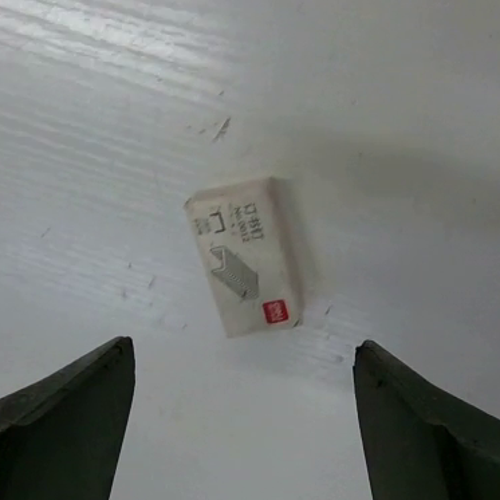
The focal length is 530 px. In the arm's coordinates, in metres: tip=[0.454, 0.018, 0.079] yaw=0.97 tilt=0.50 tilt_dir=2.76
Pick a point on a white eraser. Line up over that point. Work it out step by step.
White eraser: at (240, 232)
Spot straight below the gripper: (262, 290)
Offset right in the picture ≈ -0.007 m
Offset up in the picture ≈ 0.022 m
Picture right, in the arm's axes = (cos(yaw), sin(yaw)) = (cos(0.97), sin(0.97)) = (0.565, 0.825)
Picture up, in the arm's axes = (-sin(yaw), cos(yaw)) = (-0.825, 0.565)
Move = offset right · picture right + offset up · picture up = -0.007 · (0.565, 0.825) + 0.022 · (-0.825, 0.565) = (-0.022, 0.007) m
New position = tip + move = (0.454, 0.018) + (-0.022, 0.007) = (0.432, 0.025) m
Length of the move = √((-0.022)² + 0.007²) = 0.023 m
Lined up to begin with (within 0.02 m)? 0.023 ≥ 0.02, so no
